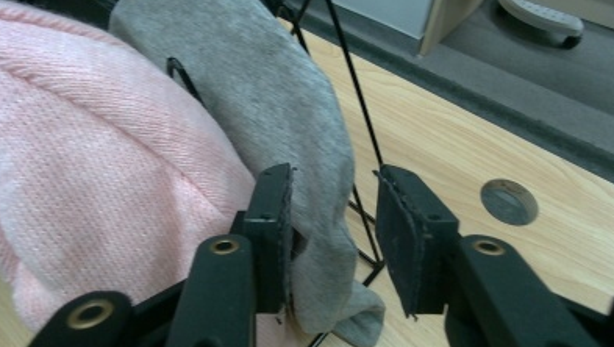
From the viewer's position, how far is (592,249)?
278mm

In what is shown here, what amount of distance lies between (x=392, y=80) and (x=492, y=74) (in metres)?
1.156

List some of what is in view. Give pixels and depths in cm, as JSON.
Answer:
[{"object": "grey cloth", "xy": [274, 85], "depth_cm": 14.1}]

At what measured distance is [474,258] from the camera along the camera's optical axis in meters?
0.066

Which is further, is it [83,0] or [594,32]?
[594,32]

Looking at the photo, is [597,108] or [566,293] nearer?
[566,293]

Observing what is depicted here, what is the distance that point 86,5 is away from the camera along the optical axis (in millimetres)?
215

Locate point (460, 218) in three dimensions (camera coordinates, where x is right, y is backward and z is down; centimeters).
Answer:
(13.3, -29.5, 3.9)

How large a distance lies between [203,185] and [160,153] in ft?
0.052

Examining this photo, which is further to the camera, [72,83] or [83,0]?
[83,0]

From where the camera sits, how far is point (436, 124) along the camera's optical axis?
1.191ft

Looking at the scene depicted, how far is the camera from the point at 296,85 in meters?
0.128

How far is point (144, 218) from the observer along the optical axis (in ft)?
0.330

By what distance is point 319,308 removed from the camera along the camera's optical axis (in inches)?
5.94

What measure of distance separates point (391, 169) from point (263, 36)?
0.080 m

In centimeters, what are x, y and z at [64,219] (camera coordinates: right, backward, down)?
(-6.6, -9.1, 1.3)

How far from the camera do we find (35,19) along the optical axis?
3.76 inches

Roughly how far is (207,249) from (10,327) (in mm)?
276
